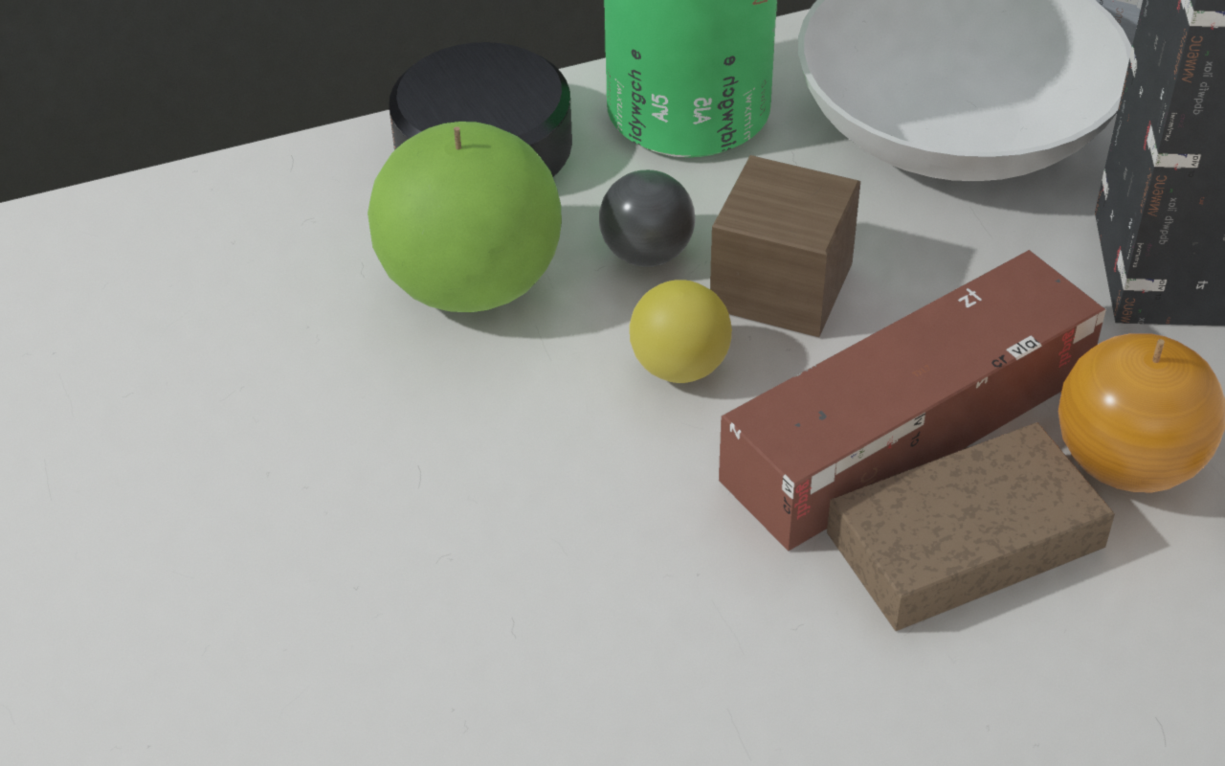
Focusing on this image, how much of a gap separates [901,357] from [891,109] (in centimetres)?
20.8

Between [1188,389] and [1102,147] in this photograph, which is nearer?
[1188,389]

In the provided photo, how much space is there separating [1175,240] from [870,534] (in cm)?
19.2

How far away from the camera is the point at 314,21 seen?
129.6cm

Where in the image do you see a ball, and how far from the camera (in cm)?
(680,331), 75.9 cm

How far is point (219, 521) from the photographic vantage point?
74.1 centimetres

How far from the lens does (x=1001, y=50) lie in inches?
36.59

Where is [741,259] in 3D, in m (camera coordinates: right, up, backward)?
(0.054, 0.052, -0.791)

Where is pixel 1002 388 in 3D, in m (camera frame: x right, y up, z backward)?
(0.156, -0.002, -0.749)

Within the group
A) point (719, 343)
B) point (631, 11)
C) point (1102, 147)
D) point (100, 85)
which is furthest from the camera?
point (100, 85)

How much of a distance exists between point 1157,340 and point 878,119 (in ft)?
0.744

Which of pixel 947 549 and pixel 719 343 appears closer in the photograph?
pixel 947 549

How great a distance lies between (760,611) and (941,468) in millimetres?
91

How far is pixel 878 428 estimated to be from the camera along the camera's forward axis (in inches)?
28.20

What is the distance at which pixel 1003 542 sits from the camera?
70.0 centimetres

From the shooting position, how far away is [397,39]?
1331 millimetres

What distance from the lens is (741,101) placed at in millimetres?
870

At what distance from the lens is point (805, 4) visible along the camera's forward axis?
4.743 feet
